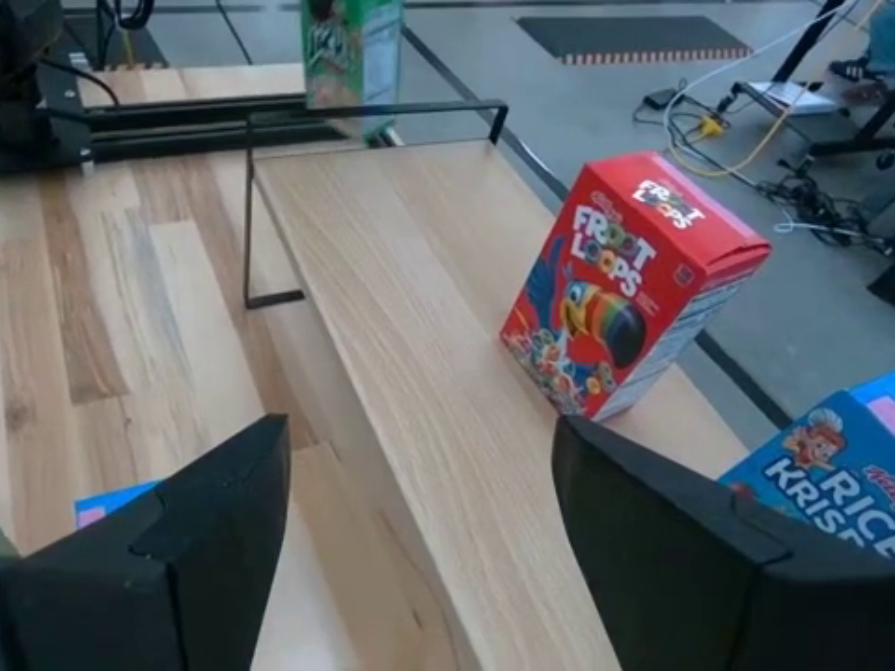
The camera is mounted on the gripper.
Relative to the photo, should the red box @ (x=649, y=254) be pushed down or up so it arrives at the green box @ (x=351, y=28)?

up

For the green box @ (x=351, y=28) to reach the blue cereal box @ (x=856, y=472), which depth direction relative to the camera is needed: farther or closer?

closer

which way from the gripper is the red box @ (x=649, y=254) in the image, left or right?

right

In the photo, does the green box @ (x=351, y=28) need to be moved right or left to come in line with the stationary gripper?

right

